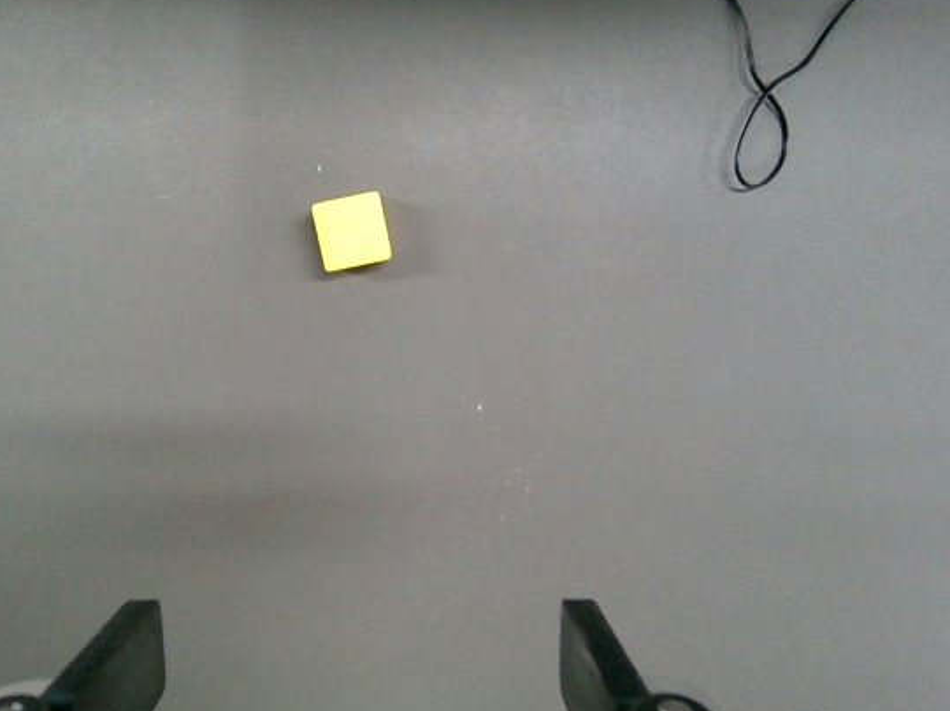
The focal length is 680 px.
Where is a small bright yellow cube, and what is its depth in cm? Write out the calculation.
Position in the image: (350, 223)
Endpoints: (345, 197), (359, 265)
Apparent size = √((359 - 345)² + (265 - 197)²) = 69 px
True size ≈ 5.1 cm
Distance from the camera = focal length · true size / apparent size = 680 · 5.1 / 69 = 50.3 cm
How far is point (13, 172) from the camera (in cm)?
53.8
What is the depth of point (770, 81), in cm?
52.6
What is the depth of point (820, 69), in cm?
52.4
